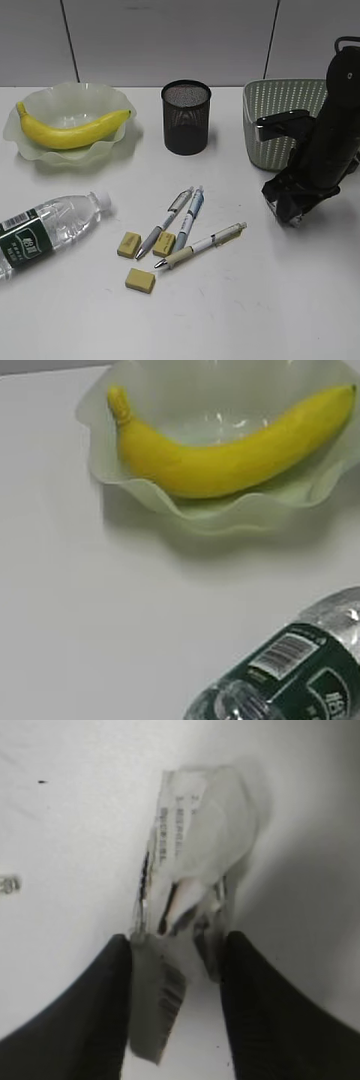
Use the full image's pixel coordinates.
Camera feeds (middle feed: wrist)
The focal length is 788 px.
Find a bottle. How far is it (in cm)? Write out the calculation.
Pixel: (307, 690)
Edge pixels: (273, 635), (356, 716)
Size in the image = √((356 - 273)² + (716 - 635)²) = 116 px
Actual size ≈ 5.7 cm
Depth = focal length × actual size / size in the image = 788 × 5.7 / 116 = 38.7 cm
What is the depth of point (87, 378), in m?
0.69
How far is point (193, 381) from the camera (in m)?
0.62
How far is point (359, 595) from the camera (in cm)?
42.5
